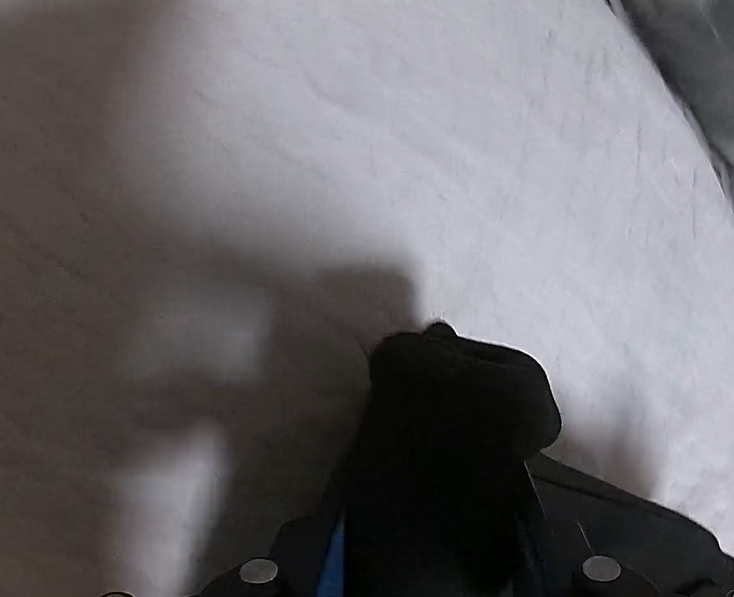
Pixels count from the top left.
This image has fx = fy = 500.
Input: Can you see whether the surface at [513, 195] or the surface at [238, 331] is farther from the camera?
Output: the surface at [513, 195]
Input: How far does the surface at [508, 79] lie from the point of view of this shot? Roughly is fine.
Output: about 25 cm
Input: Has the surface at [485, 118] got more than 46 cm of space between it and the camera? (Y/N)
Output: N
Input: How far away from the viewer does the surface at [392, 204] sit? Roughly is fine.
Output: about 19 cm
